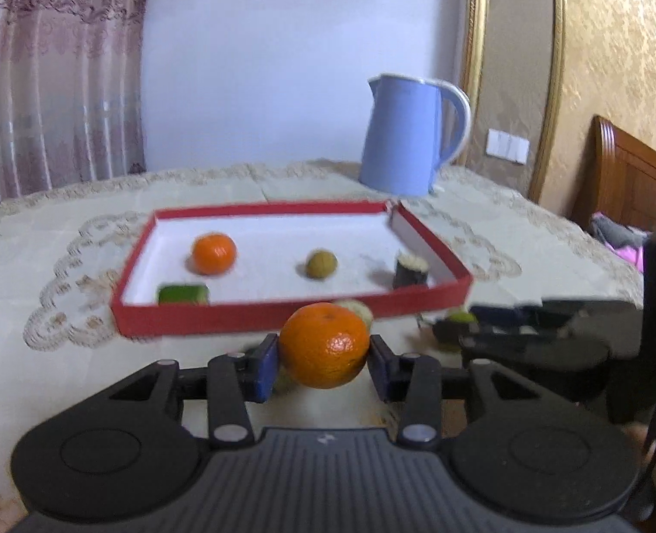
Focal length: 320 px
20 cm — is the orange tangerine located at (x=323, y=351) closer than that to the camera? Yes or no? Yes
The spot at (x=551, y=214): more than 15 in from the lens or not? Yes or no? Yes
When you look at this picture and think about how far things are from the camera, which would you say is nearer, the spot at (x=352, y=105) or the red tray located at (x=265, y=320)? red tray located at (x=265, y=320)
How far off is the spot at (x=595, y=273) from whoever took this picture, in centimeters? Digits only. 40.6
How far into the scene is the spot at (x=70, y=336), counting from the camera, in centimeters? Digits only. 20.3
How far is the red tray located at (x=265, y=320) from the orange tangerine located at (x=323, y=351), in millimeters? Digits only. 117
